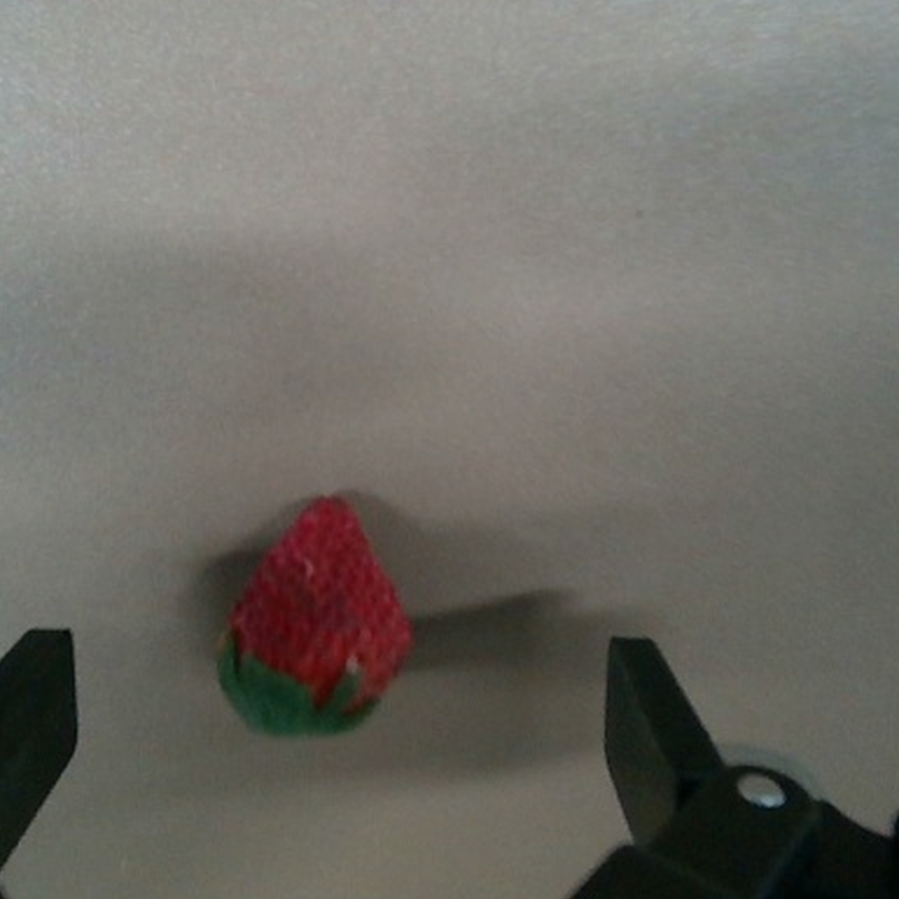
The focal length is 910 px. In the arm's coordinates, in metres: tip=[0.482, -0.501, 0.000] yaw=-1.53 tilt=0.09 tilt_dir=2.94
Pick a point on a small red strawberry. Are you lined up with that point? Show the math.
Small red strawberry: at (316, 643)
Where the gripper would land: (343, 693)
Gap right in the picture: about -0.002 m
Gap up in the picture: about 0.017 m
Picture right, in the arm's axes = (cos(yaw), sin(yaw)) = (cos(-1.53), sin(-1.53)) = (0.041, -0.999)
Picture up, in the arm's axes = (-sin(yaw), cos(yaw)) = (0.999, 0.041)
Move = gap right * picture right + gap up * picture up = -0.002 * (0.041, -0.999) + 0.017 * (0.999, 0.041) = (0.017, 0.003) m
Goal = tip + move = (0.482, -0.501) + (0.017, 0.003) = (0.499, -0.498) m
Distance to move = sqrt(0.017^2 + 0.003^2) = 0.017 m
Lined up (within 0.02 m)? 0.017 < 0.02, so yes
